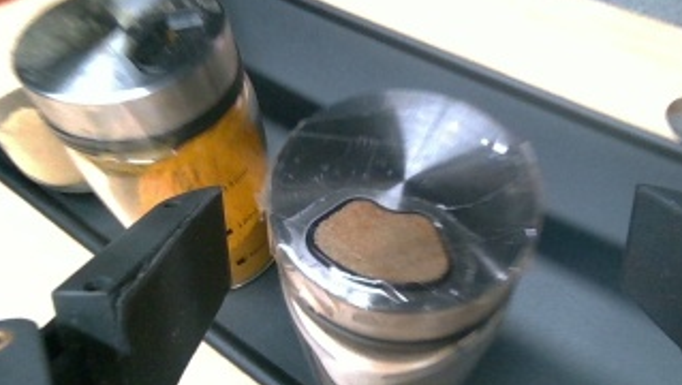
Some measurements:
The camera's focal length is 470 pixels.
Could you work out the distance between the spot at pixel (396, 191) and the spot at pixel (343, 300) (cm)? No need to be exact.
2cm.

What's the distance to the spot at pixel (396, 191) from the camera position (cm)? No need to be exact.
9cm.

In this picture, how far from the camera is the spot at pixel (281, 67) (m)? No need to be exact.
0.27m.

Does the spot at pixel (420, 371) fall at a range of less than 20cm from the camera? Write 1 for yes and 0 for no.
1

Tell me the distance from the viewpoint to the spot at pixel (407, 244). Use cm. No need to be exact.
8cm.

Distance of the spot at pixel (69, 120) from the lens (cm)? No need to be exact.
12cm.

